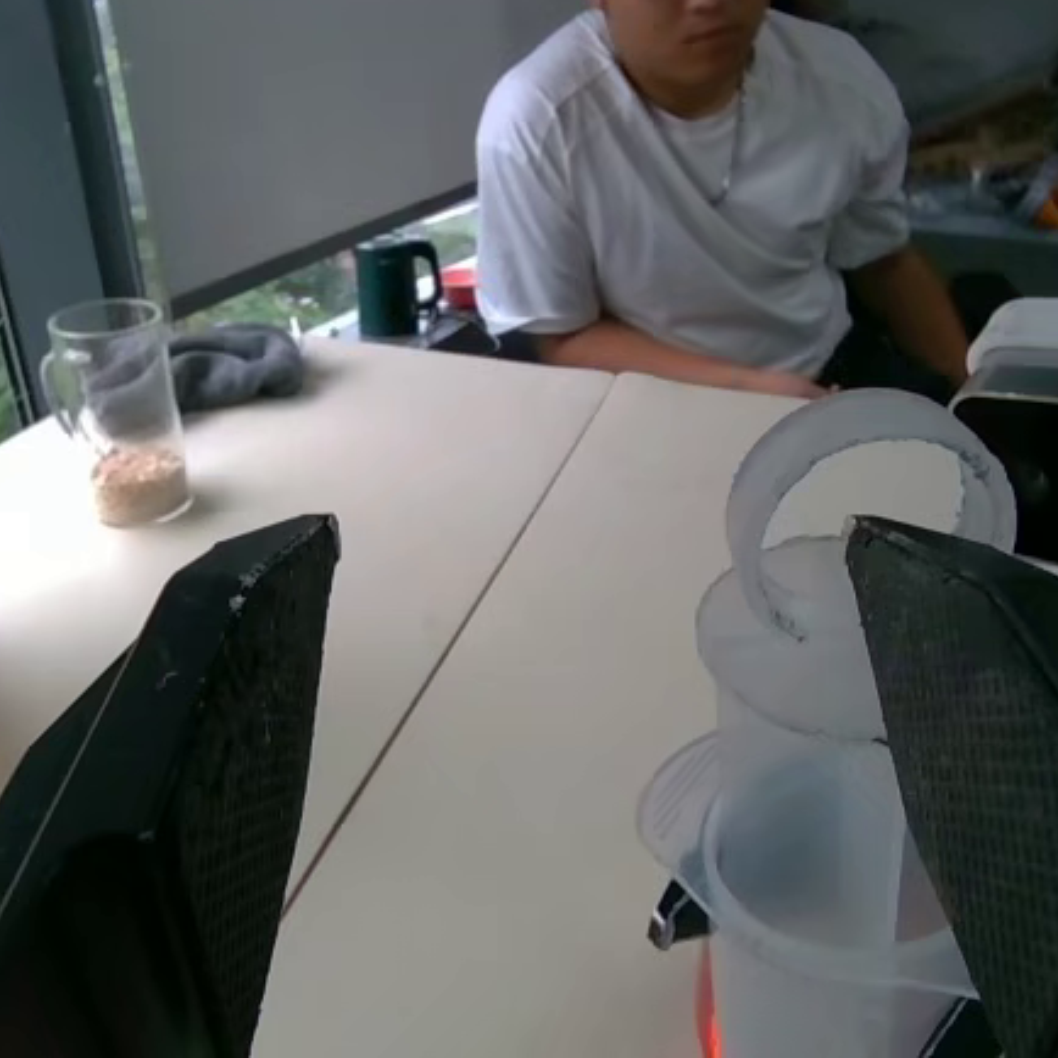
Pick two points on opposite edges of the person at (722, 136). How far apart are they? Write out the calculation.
True size ≈ 45.0 cm
Opposite edges: (484, 108), (905, 158)
Apparent size = √((905 − 484)² + (158 − 108)²) = 424 px
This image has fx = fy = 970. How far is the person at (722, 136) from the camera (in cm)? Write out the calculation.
Depth = focal length × true size ÷ apparent size = 970 × 45.0 ÷ 424 = 102.9 cm
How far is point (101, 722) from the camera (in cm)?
6.5
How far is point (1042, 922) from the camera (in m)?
0.066
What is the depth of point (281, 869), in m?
0.080
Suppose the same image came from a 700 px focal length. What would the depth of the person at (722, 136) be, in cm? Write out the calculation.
Depth = focal length × true size ÷ apparent size = 700 × 45.0 ÷ 424 = 74.3 cm
